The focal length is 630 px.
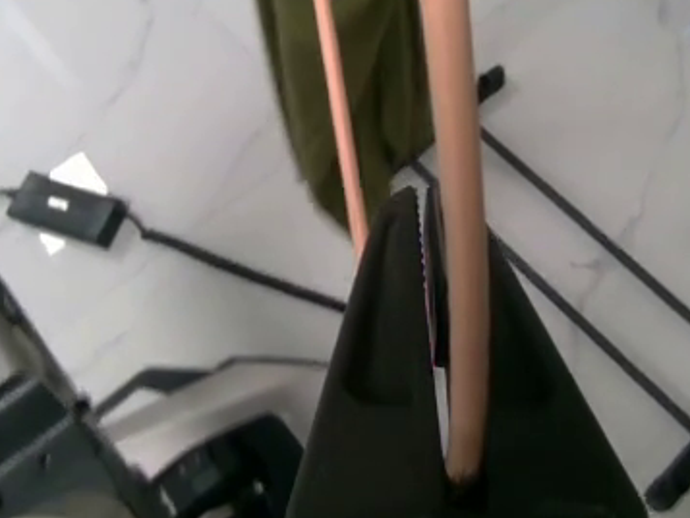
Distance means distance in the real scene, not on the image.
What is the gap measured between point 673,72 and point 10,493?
129.8 cm

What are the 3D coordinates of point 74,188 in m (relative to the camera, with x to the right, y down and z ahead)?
(-0.509, -0.134, 1.185)

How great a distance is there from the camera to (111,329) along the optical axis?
1.123m

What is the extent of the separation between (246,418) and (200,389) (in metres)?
0.077

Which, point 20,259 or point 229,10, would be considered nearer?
point 20,259

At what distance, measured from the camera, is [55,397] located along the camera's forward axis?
38.3 cm

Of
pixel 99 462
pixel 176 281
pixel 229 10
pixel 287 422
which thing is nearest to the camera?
pixel 99 462

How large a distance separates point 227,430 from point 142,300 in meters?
0.401

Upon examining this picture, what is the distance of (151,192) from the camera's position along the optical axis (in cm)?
120.9

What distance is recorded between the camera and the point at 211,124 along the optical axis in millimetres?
1255

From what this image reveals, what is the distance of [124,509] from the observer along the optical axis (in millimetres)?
365

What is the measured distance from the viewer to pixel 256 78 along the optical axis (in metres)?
1.290

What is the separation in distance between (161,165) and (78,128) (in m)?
0.198

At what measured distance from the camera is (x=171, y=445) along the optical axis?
0.818 meters

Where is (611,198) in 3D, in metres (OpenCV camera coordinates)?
(0.495, -0.114, 1.135)

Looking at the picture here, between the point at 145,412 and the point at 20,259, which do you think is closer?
the point at 145,412

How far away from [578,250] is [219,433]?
691mm

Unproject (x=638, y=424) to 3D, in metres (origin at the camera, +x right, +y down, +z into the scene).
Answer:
(0.477, 0.268, 1.006)

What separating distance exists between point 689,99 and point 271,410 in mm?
995

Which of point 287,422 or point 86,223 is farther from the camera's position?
point 86,223

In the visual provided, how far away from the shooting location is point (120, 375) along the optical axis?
1.094m

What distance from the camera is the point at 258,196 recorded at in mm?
1196

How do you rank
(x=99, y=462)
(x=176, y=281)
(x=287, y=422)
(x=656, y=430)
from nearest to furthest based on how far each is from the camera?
(x=99, y=462), (x=287, y=422), (x=656, y=430), (x=176, y=281)
